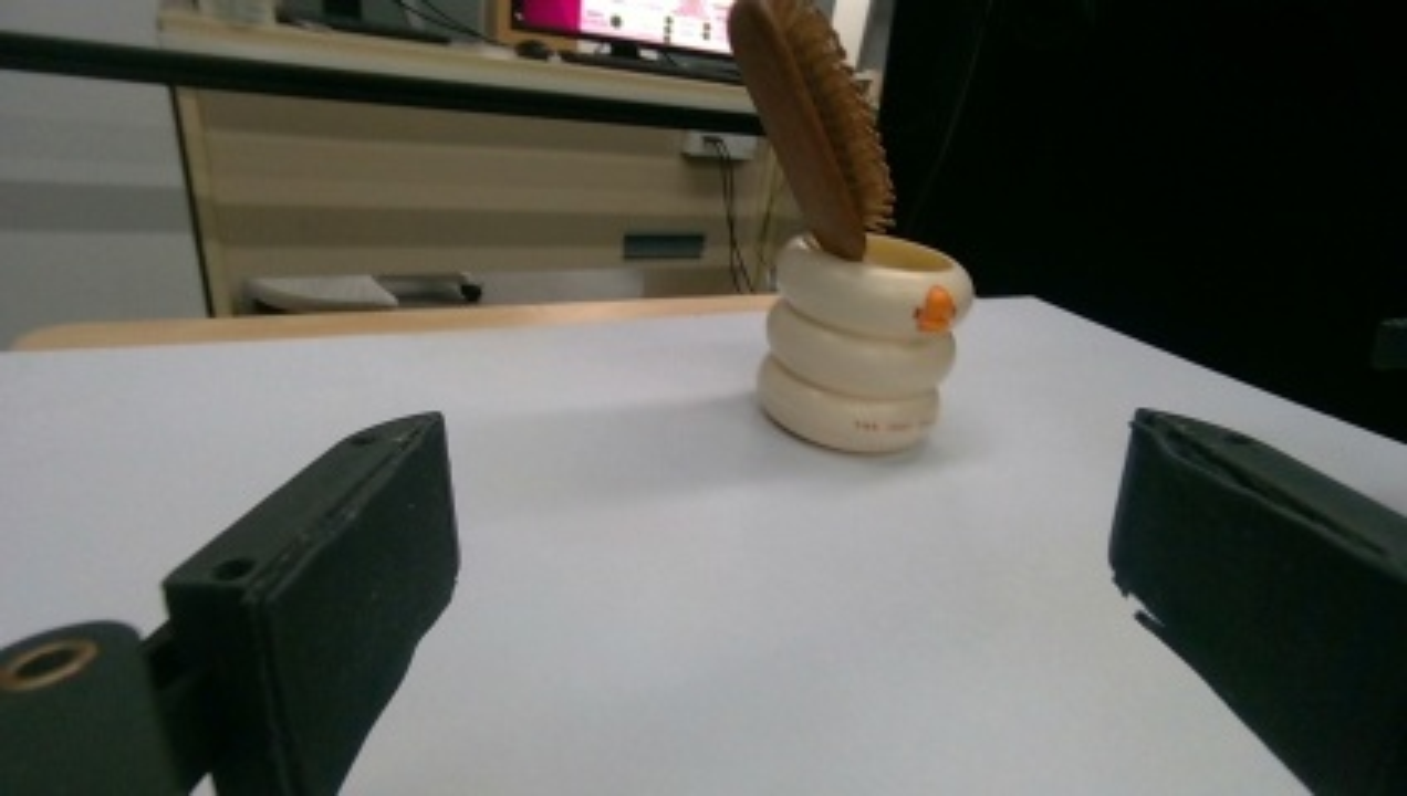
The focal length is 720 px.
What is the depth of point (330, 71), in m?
0.97
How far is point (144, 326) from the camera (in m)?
0.44
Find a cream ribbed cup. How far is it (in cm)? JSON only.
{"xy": [857, 353], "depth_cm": 35.1}
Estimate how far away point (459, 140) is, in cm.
137.5
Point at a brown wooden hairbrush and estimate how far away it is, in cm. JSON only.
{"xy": [814, 117], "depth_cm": 30.6}
